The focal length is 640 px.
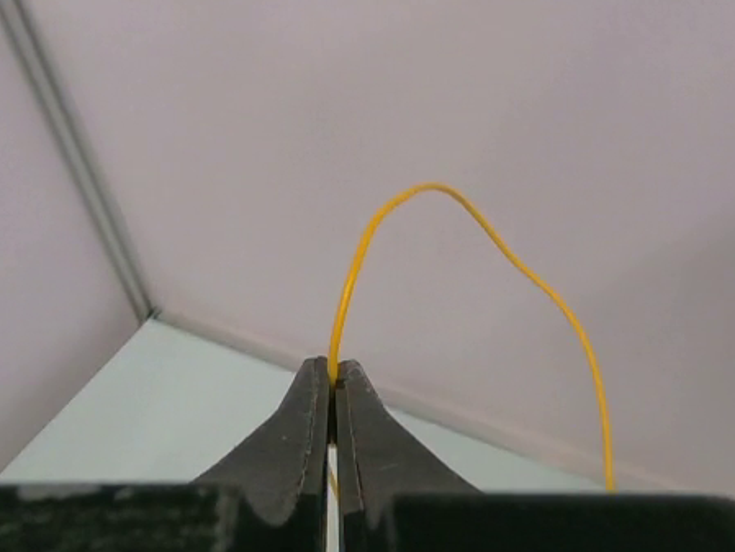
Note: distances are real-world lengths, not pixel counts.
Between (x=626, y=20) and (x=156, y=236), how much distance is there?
64.2 centimetres

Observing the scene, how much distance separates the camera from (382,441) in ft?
0.306

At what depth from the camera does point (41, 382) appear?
2.838ft

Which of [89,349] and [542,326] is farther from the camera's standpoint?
[89,349]

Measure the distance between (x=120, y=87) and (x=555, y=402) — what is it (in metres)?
0.598

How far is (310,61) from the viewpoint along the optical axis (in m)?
0.567

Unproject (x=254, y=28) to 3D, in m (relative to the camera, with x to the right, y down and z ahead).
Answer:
(-0.101, -0.220, 0.571)

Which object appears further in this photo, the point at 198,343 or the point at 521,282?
the point at 198,343

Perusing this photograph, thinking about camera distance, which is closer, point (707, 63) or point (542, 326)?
point (707, 63)

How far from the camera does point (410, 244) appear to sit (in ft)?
2.158

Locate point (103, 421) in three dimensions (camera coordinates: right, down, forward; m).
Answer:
(-0.352, 0.195, 0.831)

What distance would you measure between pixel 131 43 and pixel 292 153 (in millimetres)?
202

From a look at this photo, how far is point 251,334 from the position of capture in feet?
3.020

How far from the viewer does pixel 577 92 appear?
479 millimetres

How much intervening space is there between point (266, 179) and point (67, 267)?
0.360m

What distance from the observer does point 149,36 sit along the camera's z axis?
635 millimetres

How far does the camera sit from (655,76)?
1.469 feet
